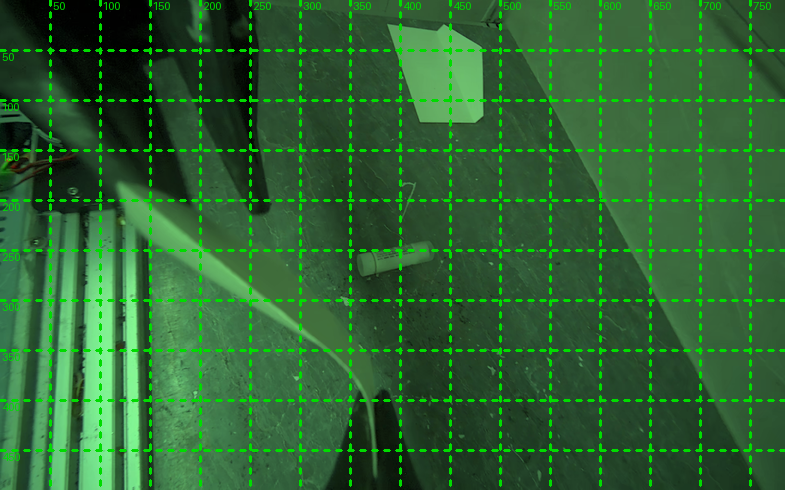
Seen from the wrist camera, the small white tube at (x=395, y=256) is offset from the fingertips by 0.028 metres to the right.
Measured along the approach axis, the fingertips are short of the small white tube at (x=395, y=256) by 0.228 metres.
